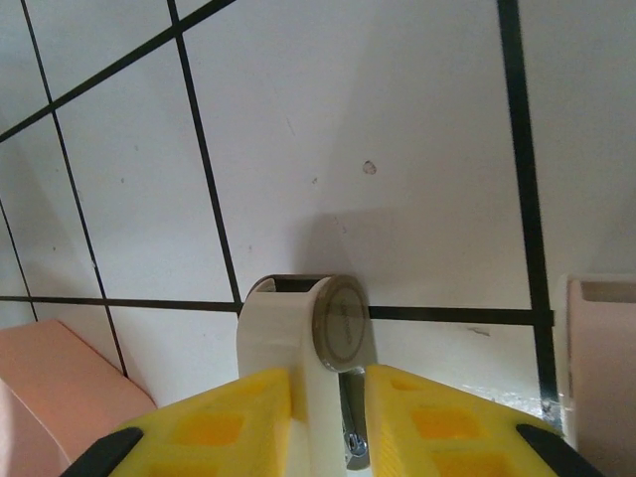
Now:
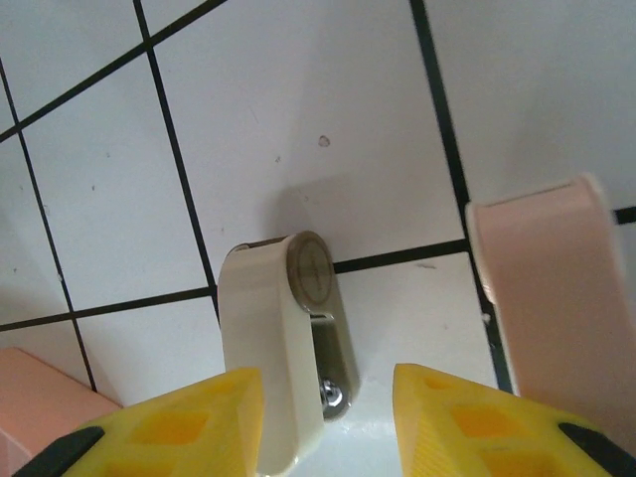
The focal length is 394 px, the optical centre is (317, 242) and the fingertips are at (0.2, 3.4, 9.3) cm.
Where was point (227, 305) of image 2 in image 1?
[247, 345]
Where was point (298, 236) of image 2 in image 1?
[329, 283]
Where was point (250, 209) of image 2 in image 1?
[281, 231]
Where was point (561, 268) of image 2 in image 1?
out of view
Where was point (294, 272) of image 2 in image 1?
[320, 327]
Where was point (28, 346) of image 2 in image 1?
[67, 321]
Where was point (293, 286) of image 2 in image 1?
[318, 343]
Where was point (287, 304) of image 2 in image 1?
[310, 360]
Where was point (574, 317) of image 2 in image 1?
out of view
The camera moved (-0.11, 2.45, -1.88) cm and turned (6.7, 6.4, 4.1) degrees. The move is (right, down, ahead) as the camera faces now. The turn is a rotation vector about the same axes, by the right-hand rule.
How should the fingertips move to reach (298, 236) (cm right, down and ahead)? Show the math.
In image 1: (329, 283)
Lens distortion: small
With the camera's turn undone = (329, 283) rotated by (-6.7, -6.4, -4.1) degrees = (289, 331)
Parallax in y = 331 - 236 = 95 px
Pixels from centre = 331 - 242 = 89 px
Depth = (focal length · move down - pixels from centre · move ahead) / parallax = (394 · 2.45 - 89 · (-1.88)) / 95 = (965.3 - (-167.32)) / 95 = 1132.62 / 95 = 11.9 cm
Right of the camera = (x - centre x) · depth / focal length = (298 - 317) · 11.9 / 394 = -0.6 cm
Down from the camera = (y - centre y) · depth / focal length = (236 - 242) · 11.9 / 394 = -0.2 cm
Offset = (right, down, depth) - fingertips = (-0.6, -0.2, 11.9) - (0.2, 3.4, 9.3) = (-0.8, -3.6, 2.6) cm
Between the fingers? no
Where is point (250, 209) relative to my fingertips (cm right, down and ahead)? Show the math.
In image 1: (281, 231)
Lens distortion: small
With the camera's turn undone = (281, 231) rotated by (-6.7, -6.4, -4.1) degrees = (237, 282)
Parallax in y = 282 - 209 = 73 px
Pixels from centre = 282 - 242 = 40 px
Depth = (focal length · move down - pixels from centre · move ahead) / parallax = (394 · 2.45 - 40 · (-1.88)) / 73 = (965.3 - (-75.2)) / 73 = 1040.5 / 73 = 14.3 cm
Right of the camera = (x - centre x) · depth / focal length = (250 - 317) · 14.3 / 394 = -2.4 cm
Down from the camera = (y - centre y) · depth / focal length = (209 - 242) · 14.3 / 394 = -1.2 cm
Offset = (right, down, depth) - fingertips = (-2.4, -1.2, 14.3) - (0.2, 3.4, 9.3) = (-2.6, -4.6, 5.0) cm
Between the fingers? no
